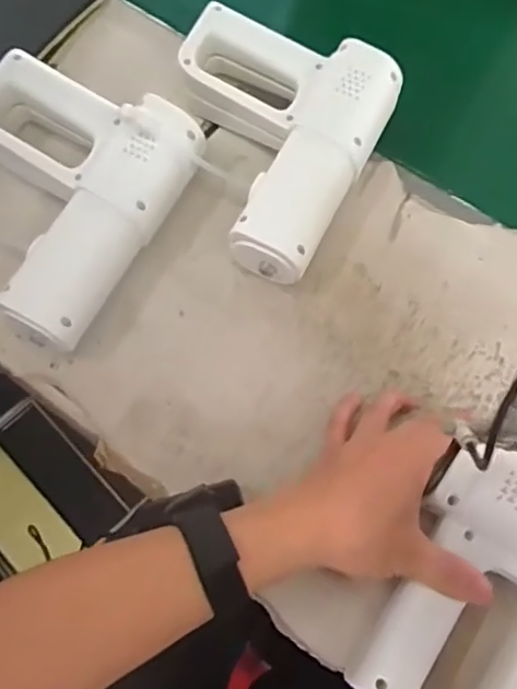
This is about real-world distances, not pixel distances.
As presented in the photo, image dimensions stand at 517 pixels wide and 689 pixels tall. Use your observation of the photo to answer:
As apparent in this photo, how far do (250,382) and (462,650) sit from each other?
0.758ft

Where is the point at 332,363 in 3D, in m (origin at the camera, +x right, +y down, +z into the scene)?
(0.058, 0.015, 0.502)

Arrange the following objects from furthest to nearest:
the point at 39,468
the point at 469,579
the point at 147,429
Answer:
the point at 39,468
the point at 147,429
the point at 469,579

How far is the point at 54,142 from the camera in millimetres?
587

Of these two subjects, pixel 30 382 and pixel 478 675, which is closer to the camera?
pixel 478 675

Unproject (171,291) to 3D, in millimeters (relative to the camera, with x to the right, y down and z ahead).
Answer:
(-71, -44, 517)

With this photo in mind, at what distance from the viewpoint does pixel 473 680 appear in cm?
42.7

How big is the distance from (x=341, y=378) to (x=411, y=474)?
0.12 metres

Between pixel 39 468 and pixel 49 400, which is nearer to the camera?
pixel 49 400

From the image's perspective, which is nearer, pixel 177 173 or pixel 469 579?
pixel 469 579

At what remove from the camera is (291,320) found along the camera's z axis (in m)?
0.51

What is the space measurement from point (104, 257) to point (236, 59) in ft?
0.74

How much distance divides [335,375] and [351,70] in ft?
0.82

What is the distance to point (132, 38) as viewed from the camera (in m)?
0.64

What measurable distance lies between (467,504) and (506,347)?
145 millimetres

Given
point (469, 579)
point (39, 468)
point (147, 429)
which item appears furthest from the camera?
point (39, 468)

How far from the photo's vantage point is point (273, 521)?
37.7cm

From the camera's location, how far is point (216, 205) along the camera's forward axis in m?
0.55

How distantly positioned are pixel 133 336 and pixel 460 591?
290mm

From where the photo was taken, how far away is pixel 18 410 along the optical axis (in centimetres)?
122.4

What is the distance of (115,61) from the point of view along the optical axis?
0.63 meters

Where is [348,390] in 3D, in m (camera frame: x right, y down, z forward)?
(0.069, 0.035, 0.494)

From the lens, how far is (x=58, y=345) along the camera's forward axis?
1.523 ft
